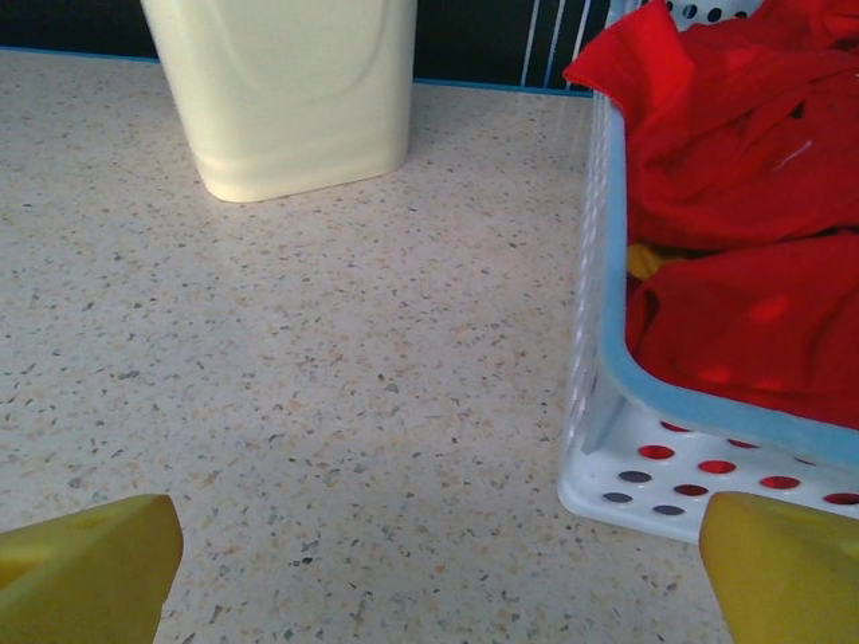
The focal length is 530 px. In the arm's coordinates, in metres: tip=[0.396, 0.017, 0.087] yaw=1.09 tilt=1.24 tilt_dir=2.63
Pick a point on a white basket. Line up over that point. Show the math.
White basket: at (636, 472)
Where the gripper would land: (419, 637)
Gap right in the picture ≈ 0.057 m
Gap up in the picture ≈ 0.031 m
Picture right, in the arm's axes = (cos(yaw), sin(yaw)) = (cos(1.09), sin(1.09)) = (0.462, 0.887)
Picture up, in the arm's axes = (-sin(yaw), cos(yaw)) = (-0.887, 0.462)
Move = gap right · picture right + gap up · picture up = 0.057 · (0.462, 0.887) + 0.031 · (-0.887, 0.462) = (-0.001, 0.065) m
Goal = tip + move = (0.396, 0.017) + (-0.001, 0.065) = (0.395, 0.082) m
Length of the move = √((-0.001)² + 0.065²) = 0.065 m
Already lined up (within 0.02 m)? 0.065 ≥ 0.02, so no
